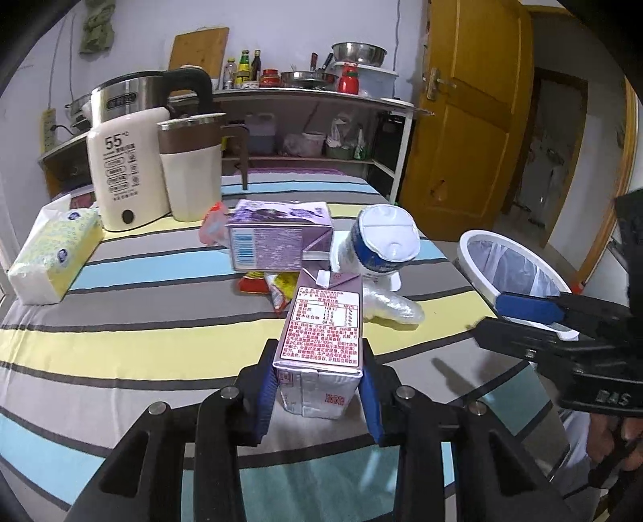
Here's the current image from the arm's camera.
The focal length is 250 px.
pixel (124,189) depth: 23.3 cm
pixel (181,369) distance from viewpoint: 13.8 cm
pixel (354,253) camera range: 17.4 cm
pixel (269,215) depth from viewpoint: 16.3 cm
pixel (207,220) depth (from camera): 21.7 cm
